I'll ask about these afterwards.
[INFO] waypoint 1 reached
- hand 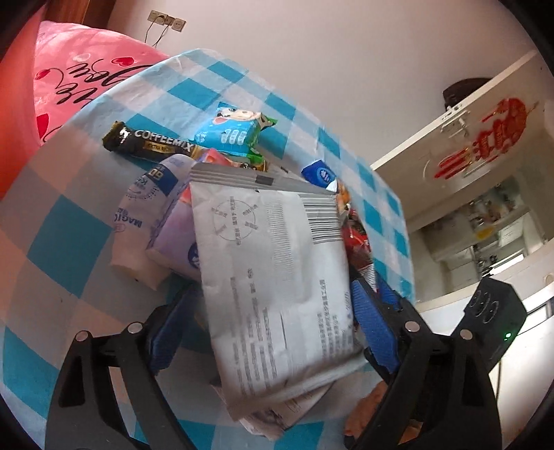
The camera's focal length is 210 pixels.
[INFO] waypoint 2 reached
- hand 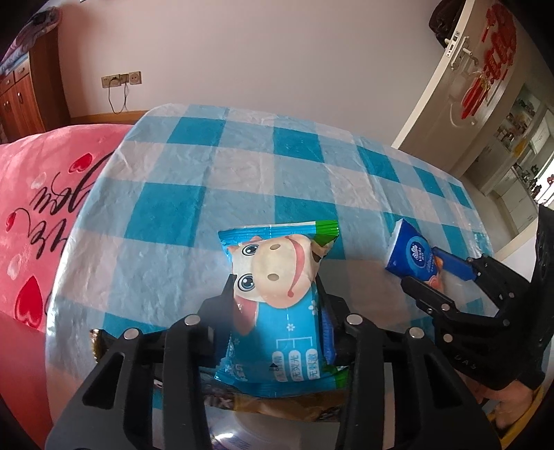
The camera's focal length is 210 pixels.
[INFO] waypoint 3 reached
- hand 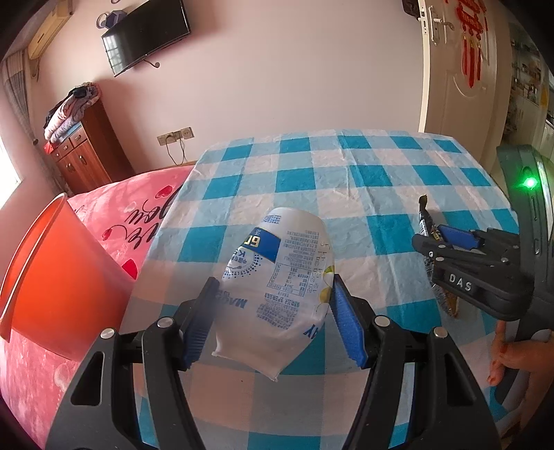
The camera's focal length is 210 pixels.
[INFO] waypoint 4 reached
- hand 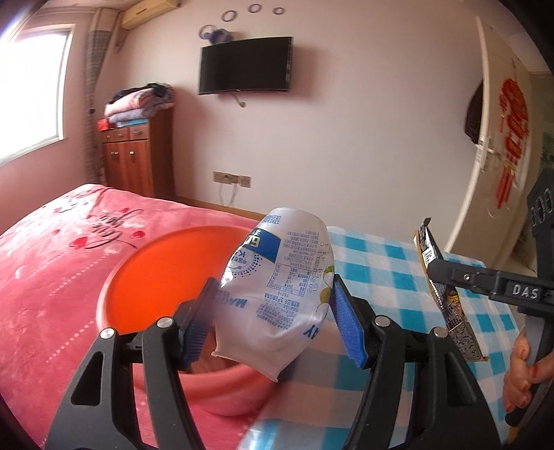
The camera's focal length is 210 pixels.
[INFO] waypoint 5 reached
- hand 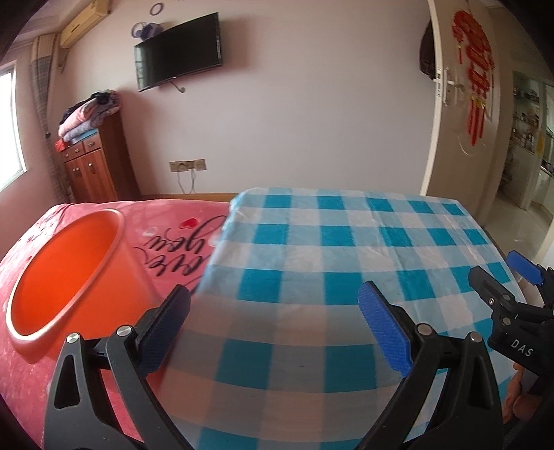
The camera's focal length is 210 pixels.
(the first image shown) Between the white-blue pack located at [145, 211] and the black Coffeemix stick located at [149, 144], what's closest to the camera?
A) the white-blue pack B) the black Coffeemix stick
A

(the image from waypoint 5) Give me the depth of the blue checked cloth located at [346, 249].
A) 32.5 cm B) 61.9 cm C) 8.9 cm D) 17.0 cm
A

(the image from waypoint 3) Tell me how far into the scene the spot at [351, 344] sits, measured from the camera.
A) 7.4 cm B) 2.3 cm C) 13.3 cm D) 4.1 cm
A

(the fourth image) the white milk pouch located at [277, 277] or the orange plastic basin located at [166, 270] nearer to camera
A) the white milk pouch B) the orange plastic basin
A

